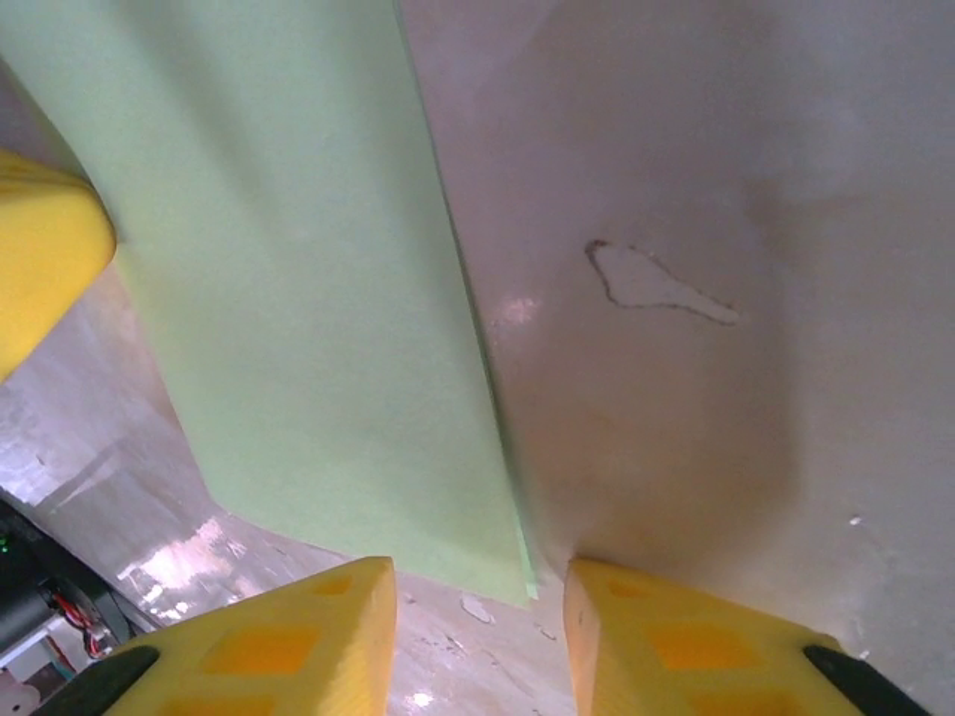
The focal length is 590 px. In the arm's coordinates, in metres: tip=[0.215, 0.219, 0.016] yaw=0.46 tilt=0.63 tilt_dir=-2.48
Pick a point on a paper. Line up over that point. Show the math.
Paper: at (249, 140)
Spot straight below the gripper: (508, 553)
Offset right in the image: about -0.046 m
Offset up in the image: about 0.062 m
Image right, in the arm's axes = (cos(yaw), sin(yaw)) = (cos(0.46), sin(0.46)) = (0.896, 0.444)
Image up, in the arm's axes = (-sin(yaw), cos(yaw)) = (-0.444, 0.896)
Move = offset right * image right + offset up * image up = -0.046 * (0.896, 0.444) + 0.062 * (-0.444, 0.896) = (-0.069, 0.035) m
Goal = tip + move = (0.215, 0.219) + (-0.069, 0.035) = (0.146, 0.254) m
Length of the move = sqrt((-0.069)^2 + 0.035^2) = 0.077 m
Lined up before the move (within 0.02 m)? 0.077 >= 0.02, so no
